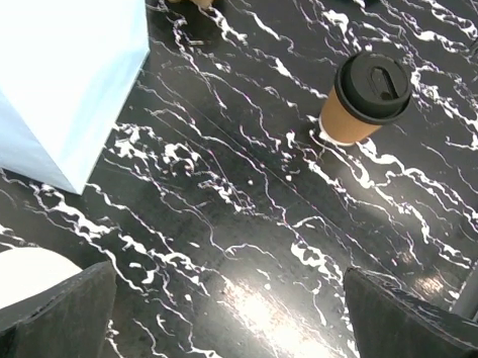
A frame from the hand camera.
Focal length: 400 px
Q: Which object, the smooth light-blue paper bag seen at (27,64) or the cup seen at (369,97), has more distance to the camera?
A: cup
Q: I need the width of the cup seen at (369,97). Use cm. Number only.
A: 8.0
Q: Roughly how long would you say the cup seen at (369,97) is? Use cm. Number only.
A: 11.3
